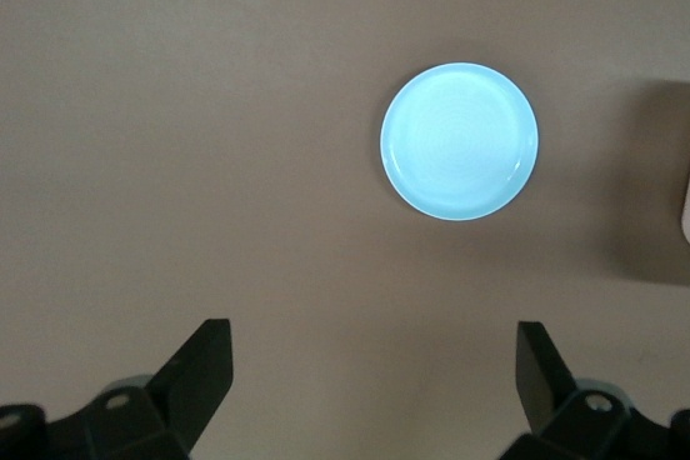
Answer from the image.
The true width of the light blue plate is 0.184 meters.
